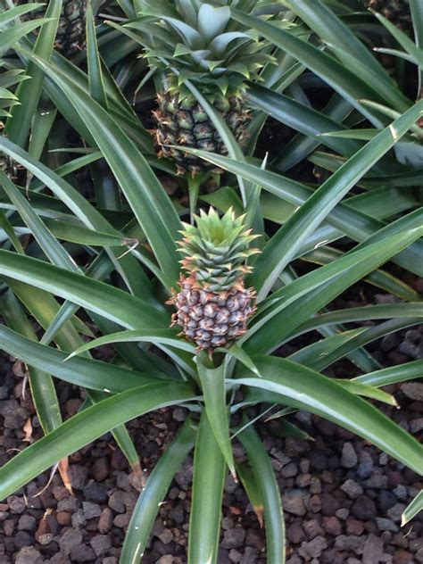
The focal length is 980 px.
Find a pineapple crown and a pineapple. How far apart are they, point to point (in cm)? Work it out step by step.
Pineapple crown: pixel (217, 250), depth: about 117.7 cm
Pineapple: pixel (214, 281), depth: about 120.5 cm
Difference in the image plane: about 3.8 cm
Depth difference = 120.5 - 117.7 = 2.8 cm
Total distance = sqrt(difference in the image plane^2 + depth difference^2) = sqrt(3.8^2 + 2.8^2) = 4.7 cm
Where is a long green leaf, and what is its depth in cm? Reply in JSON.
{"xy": [127, 173], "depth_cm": 137.7}
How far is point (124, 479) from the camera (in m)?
1.507
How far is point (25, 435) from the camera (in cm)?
156.9
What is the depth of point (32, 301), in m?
1.505
